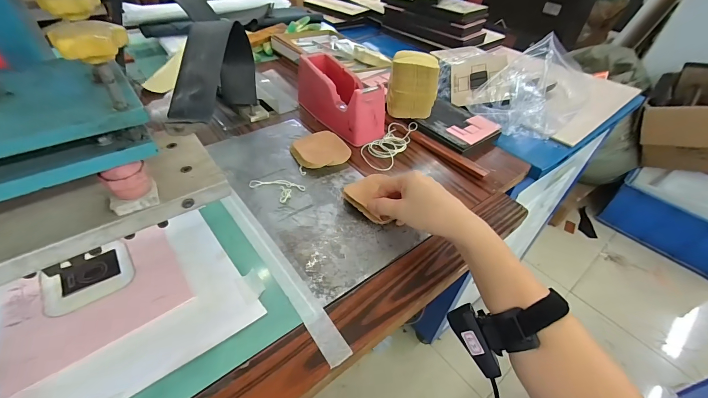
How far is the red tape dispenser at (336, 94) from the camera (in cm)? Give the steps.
Edges: (297, 74), (384, 125)
Physical size ≈ 18.4 cm
Size in the image = sqrt((384 - 297)^2 + (125 - 74)^2) = 101 px
Focal length ≈ 320 px
Distance from the camera = focal length * physical size / size in the image = 320 * 18.4 / 101 = 58.3 cm
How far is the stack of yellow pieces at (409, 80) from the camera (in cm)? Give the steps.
Edges: (412, 50), (412, 119)
Physical size ≈ 12.6 cm
Size in the image = 119 - 50 = 69 px
Distance from the camera = focal length * physical size / size in the image = 320 * 12.6 / 69 = 58.4 cm
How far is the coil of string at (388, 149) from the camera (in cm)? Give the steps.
Edges: (366, 164), (416, 123)
Physical size ≈ 11.2 cm
Size in the image = sqrt((416 - 366)^2 + (164 - 123)^2) = 65 px
Distance from the camera = focal length * physical size / size in the image = 320 * 11.2 / 65 = 55.1 cm
